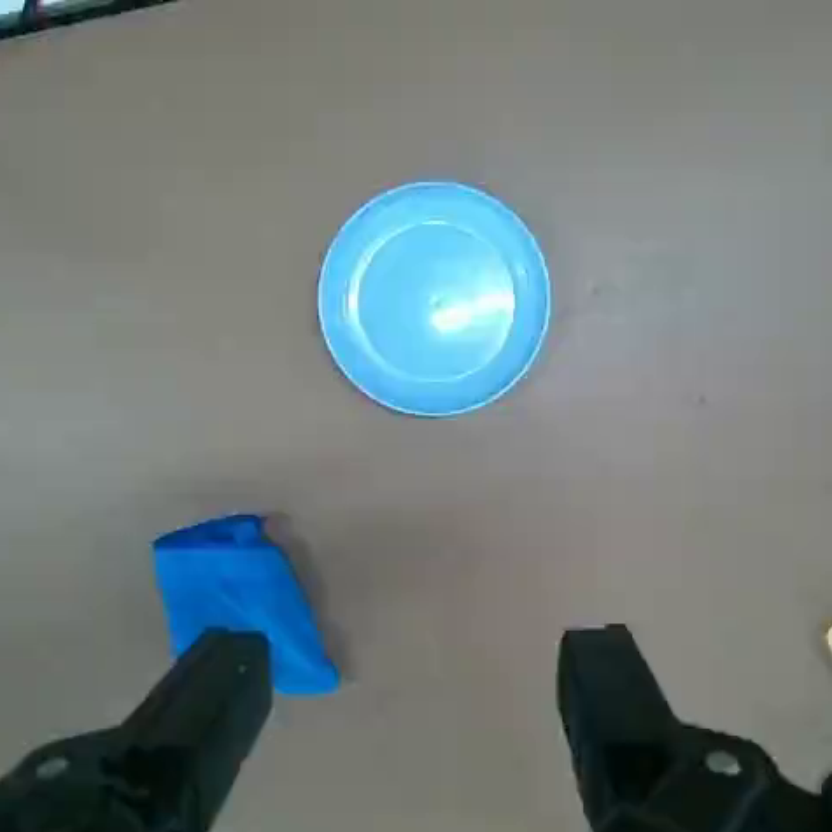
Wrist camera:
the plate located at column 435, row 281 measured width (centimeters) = 19.6
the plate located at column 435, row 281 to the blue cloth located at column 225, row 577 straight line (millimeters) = 316
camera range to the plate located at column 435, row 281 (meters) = 0.591
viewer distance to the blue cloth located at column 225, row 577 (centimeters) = 58.8
